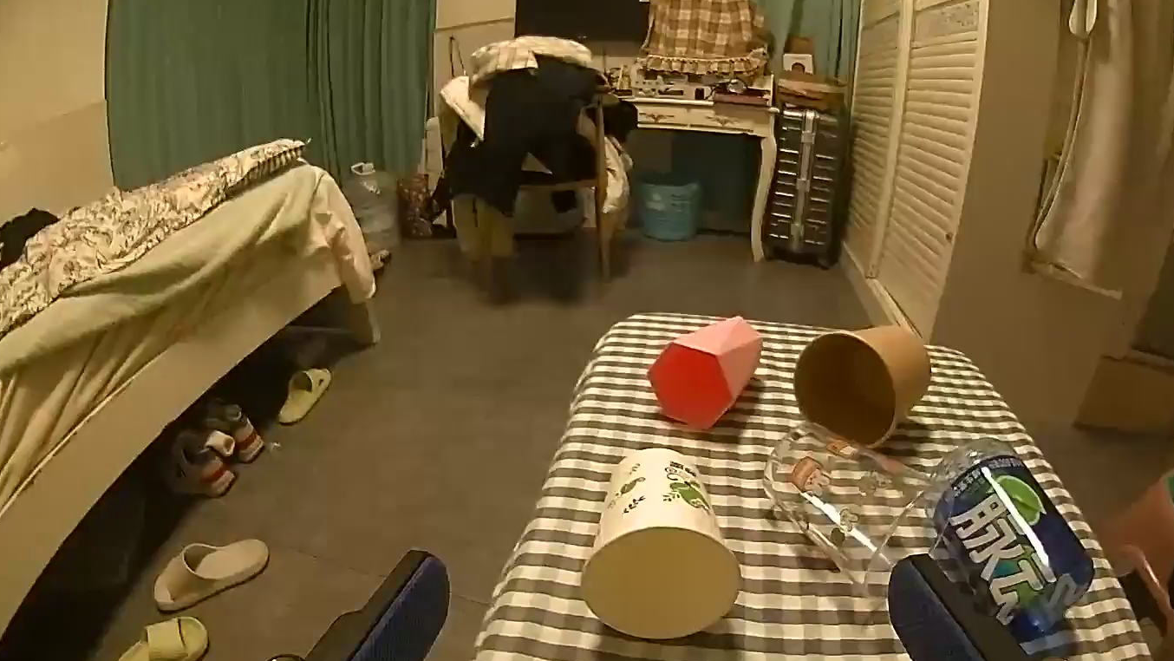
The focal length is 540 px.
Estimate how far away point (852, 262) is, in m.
2.107
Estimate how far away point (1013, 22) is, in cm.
76.9
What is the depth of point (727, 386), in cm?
36.5
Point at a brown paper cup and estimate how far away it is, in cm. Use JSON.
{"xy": [858, 384], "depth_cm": 41.4}
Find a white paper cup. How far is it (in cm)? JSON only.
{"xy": [661, 576], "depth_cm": 22.1}
